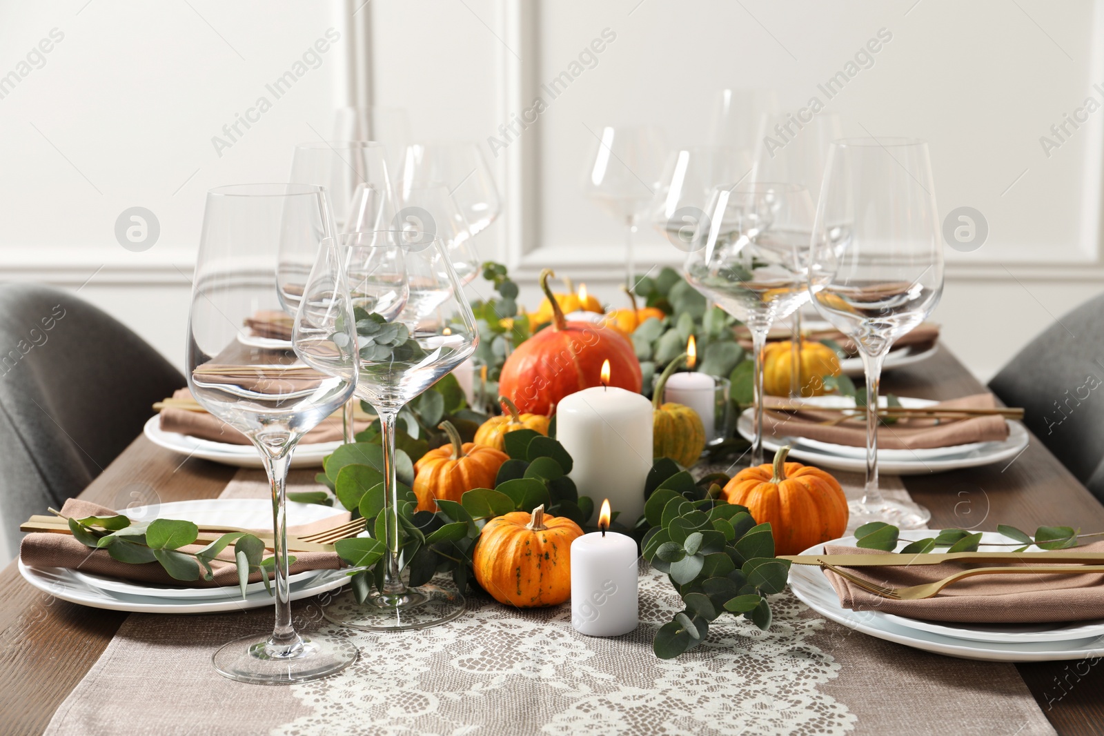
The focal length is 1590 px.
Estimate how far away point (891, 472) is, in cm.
114.2
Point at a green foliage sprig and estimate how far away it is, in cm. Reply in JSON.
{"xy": [967, 539], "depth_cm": 91.8}
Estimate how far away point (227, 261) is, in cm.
79.9
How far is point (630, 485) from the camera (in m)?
1.02
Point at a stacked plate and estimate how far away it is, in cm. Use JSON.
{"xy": [189, 596], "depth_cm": 88.4}
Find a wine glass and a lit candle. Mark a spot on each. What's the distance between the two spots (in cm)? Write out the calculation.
Wine glass: at (270, 379), depth ≈ 81.8 cm
Lit candle: at (608, 443), depth ≈ 101.1 cm
Gap in the image plane ≈ 18.6 cm
Depth gap = 101.1 − 81.8 = 19.3 cm
Total distance = √(gap in the image plane² + depth gap²) = √(18.6² + 19.3²) = 26.8 cm
